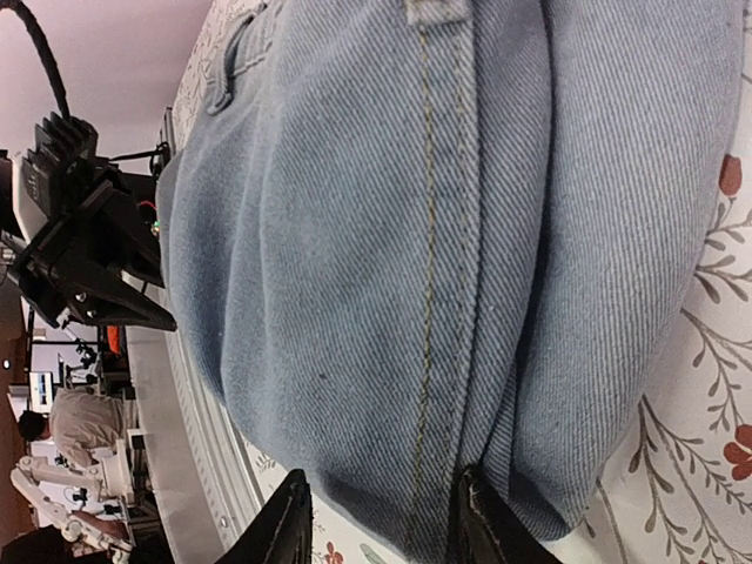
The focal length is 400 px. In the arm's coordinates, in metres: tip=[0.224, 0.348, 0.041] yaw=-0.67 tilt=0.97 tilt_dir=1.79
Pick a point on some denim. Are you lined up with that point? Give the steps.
Denim: pixel (435, 206)
Going straight down, the gripper lands at: (383, 484)
Error right in the image ≈ 0.025 m
Error up in the image ≈ 0.064 m
Image right, in the arm's axes = (cos(yaw), sin(yaw)) = (cos(-0.67), sin(-0.67)) = (0.784, -0.621)
Image up, in the arm's axes = (-sin(yaw), cos(yaw)) = (0.621, 0.784)
Move = error right × image right + error up × image up = 0.025 × (0.784, -0.621) + 0.064 × (0.621, 0.784) = (0.059, 0.035) m
Goal = tip + move = (0.224, 0.348) + (0.059, 0.035) = (0.283, 0.383) m
Distance to move = √(0.059² + 0.035²) = 0.069 m
Lined up (within 0.02 m)? 0.069 ≥ 0.02, so no
